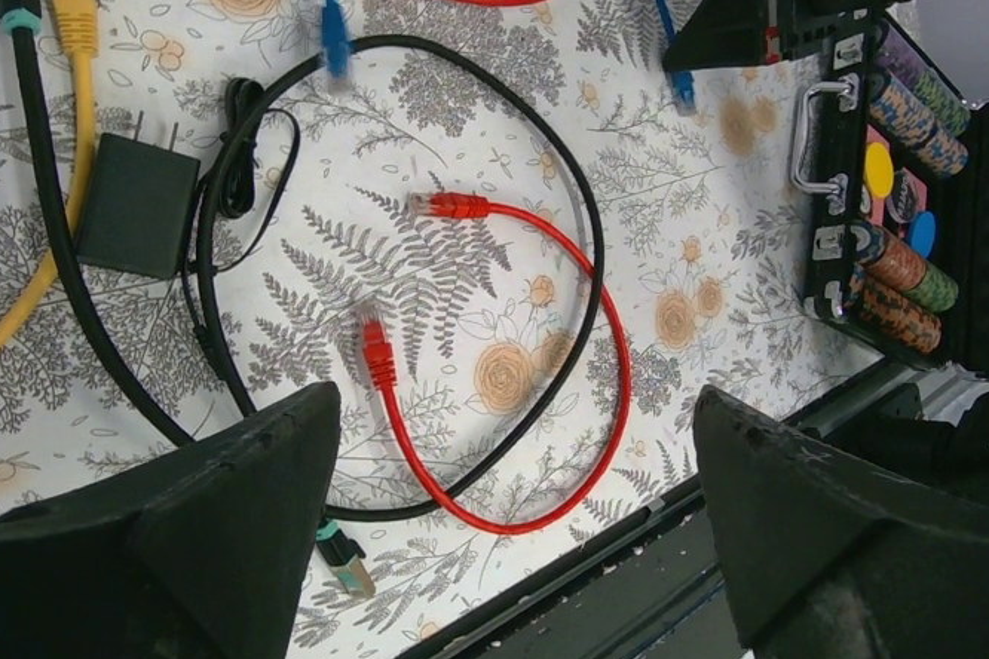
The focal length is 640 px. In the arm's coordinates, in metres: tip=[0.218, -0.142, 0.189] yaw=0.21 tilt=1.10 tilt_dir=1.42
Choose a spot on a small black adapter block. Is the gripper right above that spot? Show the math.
Small black adapter block: at (137, 205)
Spot straight below the gripper: (292, 389)
Gap right in the picture ≈ -0.069 m
Gap up in the picture ≈ 0.070 m
Picture right, in the arm's axes = (cos(yaw), sin(yaw)) = (cos(0.21), sin(0.21)) = (0.978, 0.208)
Picture up, in the arm's axes = (-sin(yaw), cos(yaw)) = (-0.208, 0.978)
Move = gap right · picture right + gap up · picture up = -0.069 · (0.978, 0.208) + 0.070 · (-0.208, 0.978) = (-0.082, 0.054) m
New position = tip + move = (0.218, -0.142) + (-0.082, 0.054) = (0.136, -0.088) m
Distance to move = √((-0.082)² + 0.054²) = 0.098 m
Lined up (within 0.02 m)? 0.098 ≥ 0.02, so no
